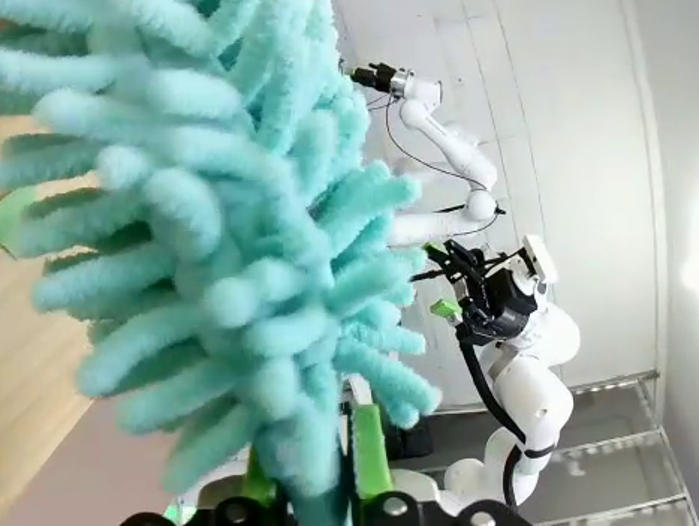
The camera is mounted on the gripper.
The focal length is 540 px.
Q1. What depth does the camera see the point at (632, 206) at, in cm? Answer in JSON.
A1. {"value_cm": 337.1}

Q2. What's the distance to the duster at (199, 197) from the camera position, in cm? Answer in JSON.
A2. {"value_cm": 9.2}

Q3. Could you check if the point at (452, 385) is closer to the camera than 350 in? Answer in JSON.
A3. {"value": true}

